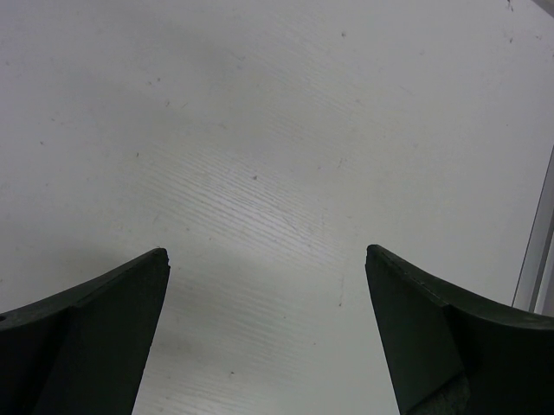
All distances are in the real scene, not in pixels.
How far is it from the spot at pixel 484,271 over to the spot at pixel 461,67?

approximately 20.3 cm

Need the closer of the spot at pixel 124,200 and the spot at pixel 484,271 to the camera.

the spot at pixel 124,200

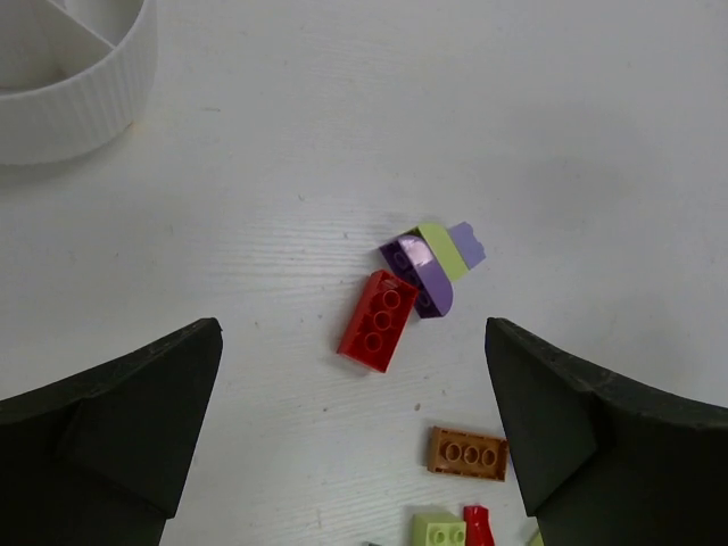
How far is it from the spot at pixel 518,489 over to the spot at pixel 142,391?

approximately 33.3 cm

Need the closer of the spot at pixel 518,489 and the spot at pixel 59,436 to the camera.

the spot at pixel 59,436

